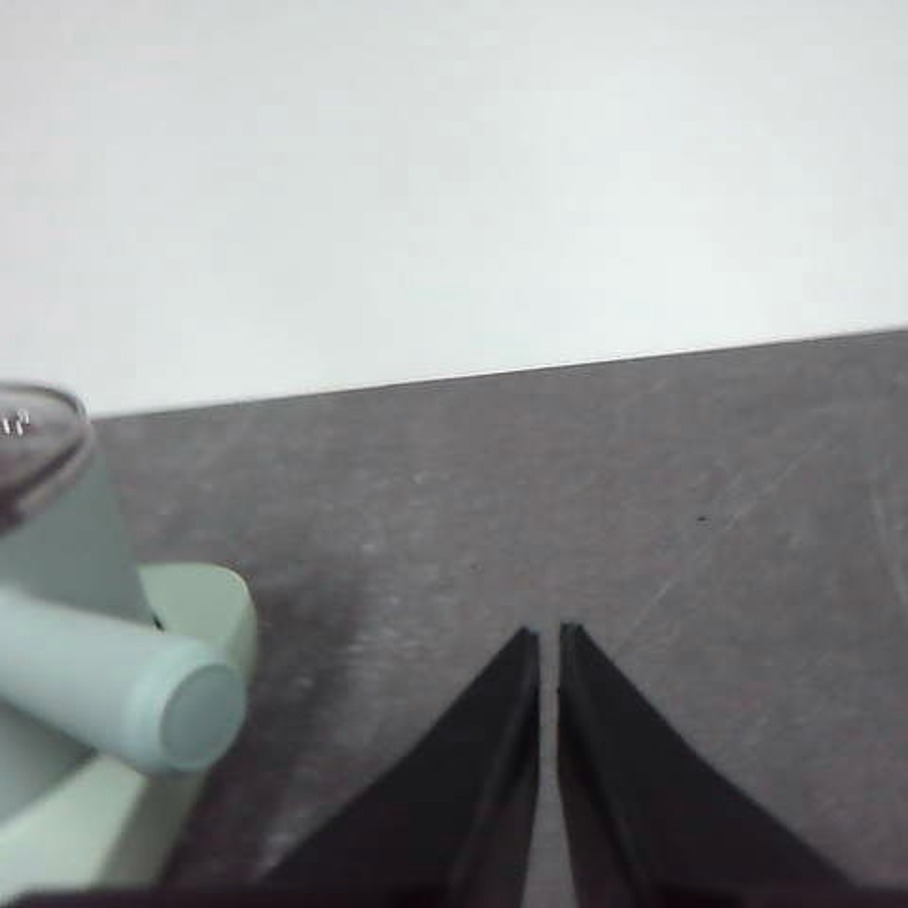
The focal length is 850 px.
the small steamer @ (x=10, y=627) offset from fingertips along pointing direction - 0.089 m
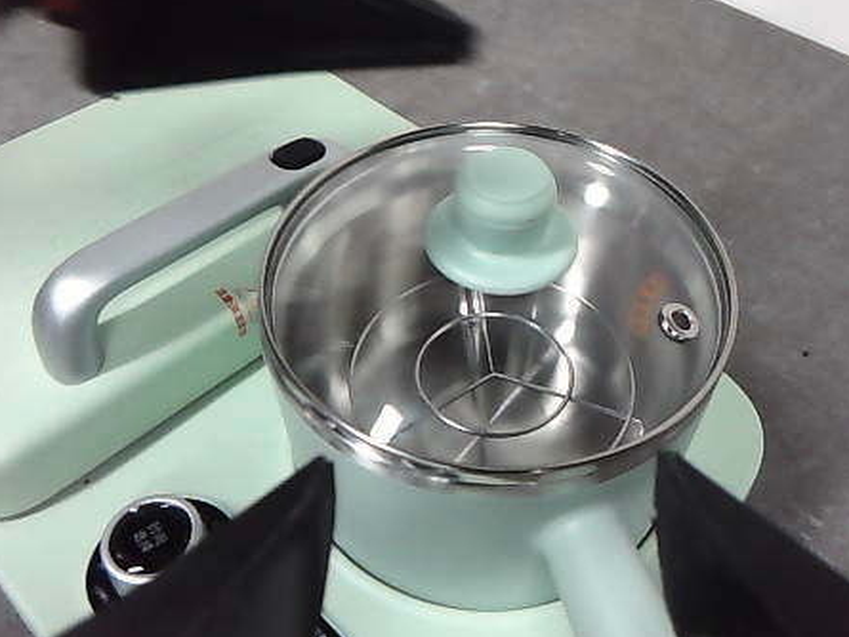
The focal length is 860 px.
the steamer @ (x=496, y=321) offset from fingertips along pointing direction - 0.197 m
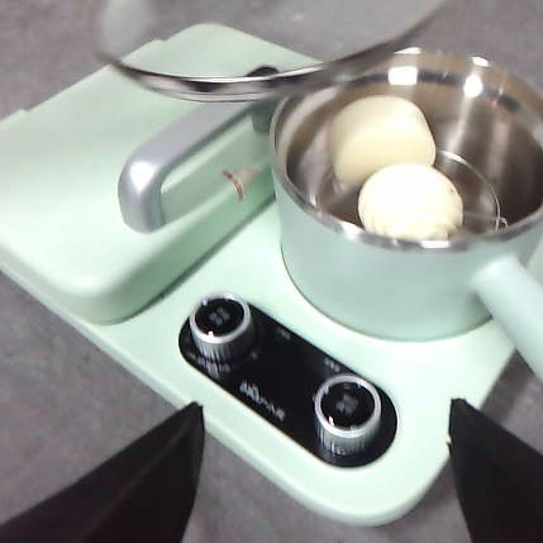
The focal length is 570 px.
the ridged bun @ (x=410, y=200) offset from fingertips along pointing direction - 0.187 m
